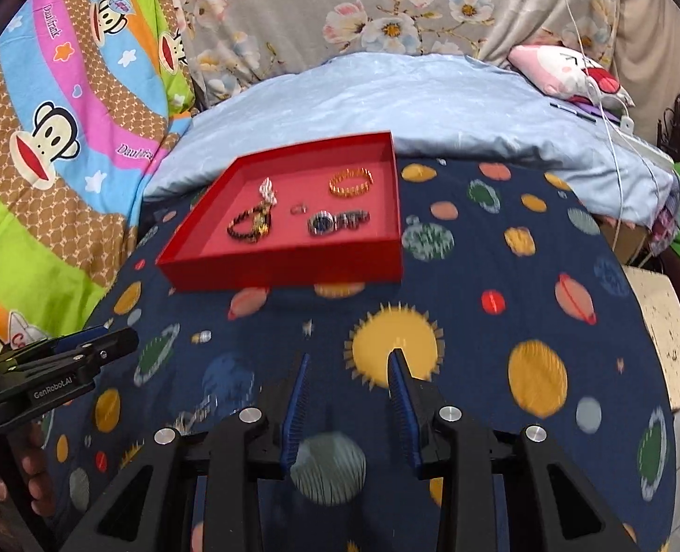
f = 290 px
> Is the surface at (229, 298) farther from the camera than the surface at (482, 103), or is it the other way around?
the surface at (482, 103)
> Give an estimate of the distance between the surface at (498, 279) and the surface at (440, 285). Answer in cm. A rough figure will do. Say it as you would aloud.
five centimetres
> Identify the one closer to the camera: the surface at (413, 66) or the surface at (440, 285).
the surface at (440, 285)
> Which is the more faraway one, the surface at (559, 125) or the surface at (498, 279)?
the surface at (559, 125)
